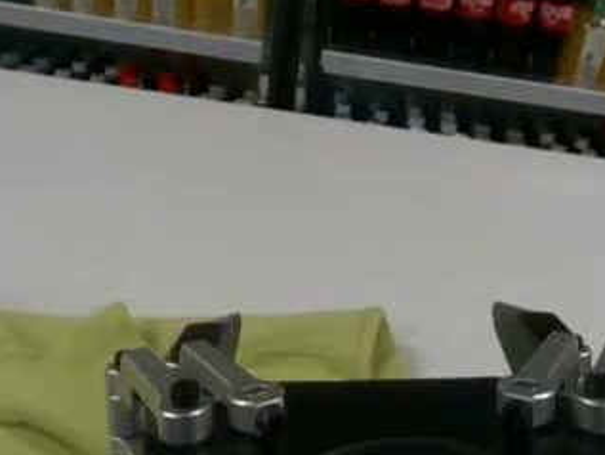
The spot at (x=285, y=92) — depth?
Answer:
1062 mm.
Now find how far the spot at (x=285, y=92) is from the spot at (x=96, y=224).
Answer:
679 mm.
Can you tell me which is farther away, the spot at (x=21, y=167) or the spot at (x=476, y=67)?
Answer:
The spot at (x=476, y=67).
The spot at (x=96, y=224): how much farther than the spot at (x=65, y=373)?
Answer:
120 mm.
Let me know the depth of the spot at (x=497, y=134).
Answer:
1298 mm.
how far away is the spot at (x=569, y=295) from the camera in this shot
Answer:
414 mm.
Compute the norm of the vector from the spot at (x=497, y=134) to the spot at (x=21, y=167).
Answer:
1037 mm.
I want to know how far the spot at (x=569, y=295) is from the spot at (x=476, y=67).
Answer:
778 mm.
